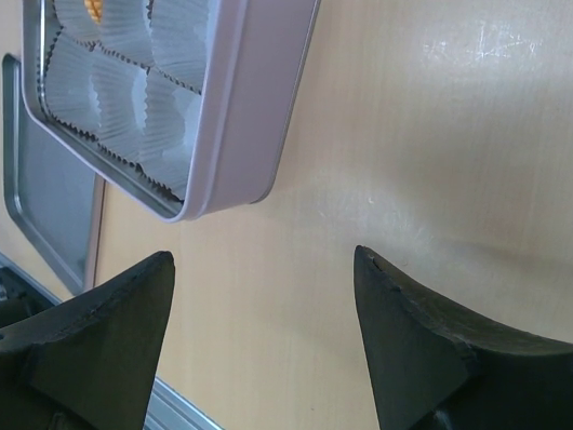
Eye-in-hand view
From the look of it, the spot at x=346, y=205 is 20.3 cm from the camera.
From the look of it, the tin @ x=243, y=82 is 17.8 cm from the camera.
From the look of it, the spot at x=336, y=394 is 23.0 cm from the camera.
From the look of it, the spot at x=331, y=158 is 20.4 cm from the camera.
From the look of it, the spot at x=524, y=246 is 15.8 cm from the camera.
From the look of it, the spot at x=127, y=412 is 10.3 cm from the camera.
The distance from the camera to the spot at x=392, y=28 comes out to 17.3 cm.
